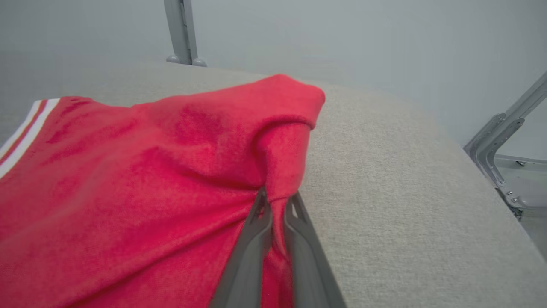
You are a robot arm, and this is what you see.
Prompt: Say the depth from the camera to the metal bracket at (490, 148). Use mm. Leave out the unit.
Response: 696

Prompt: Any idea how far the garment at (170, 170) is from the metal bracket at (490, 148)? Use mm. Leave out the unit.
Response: 997

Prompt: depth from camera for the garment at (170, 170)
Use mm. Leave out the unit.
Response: 124

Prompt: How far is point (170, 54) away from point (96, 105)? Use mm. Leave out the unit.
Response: 519

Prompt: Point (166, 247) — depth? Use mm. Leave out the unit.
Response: 108

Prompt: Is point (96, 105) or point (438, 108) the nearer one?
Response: point (96, 105)

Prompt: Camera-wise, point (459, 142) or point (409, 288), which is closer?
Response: point (409, 288)

